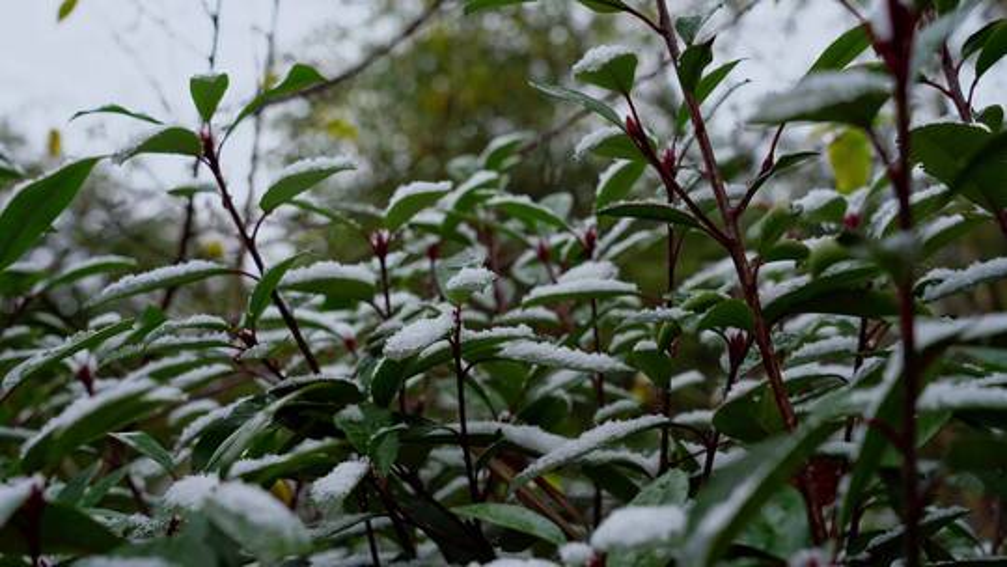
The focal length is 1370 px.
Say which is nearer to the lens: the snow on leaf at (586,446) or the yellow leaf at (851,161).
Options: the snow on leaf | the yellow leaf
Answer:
the snow on leaf
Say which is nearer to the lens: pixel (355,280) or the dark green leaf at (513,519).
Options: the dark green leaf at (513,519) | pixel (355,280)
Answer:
the dark green leaf at (513,519)
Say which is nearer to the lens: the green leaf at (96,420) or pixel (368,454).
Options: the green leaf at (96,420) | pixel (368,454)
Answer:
the green leaf at (96,420)
